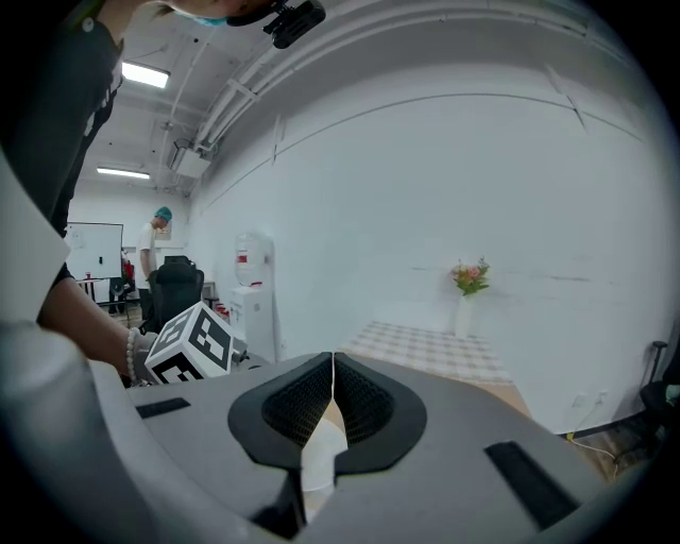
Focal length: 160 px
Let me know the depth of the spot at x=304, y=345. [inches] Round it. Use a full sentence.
The camera is separated from the spot at x=304, y=345 by 45 in.

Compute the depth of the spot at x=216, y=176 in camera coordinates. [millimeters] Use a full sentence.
From the viewpoint of this photo, the spot at x=216, y=176 is 2120 mm away.

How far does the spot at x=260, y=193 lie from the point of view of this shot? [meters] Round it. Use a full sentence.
The spot at x=260, y=193 lies at roughly 1.39 m from the camera.

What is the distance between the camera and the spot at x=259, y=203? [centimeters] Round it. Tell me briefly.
The depth of the spot at x=259, y=203 is 140 cm.

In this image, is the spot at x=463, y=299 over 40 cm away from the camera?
yes

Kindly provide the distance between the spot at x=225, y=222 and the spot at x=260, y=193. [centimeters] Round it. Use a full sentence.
The segment joining the spot at x=225, y=222 and the spot at x=260, y=193 has a length of 85 cm.

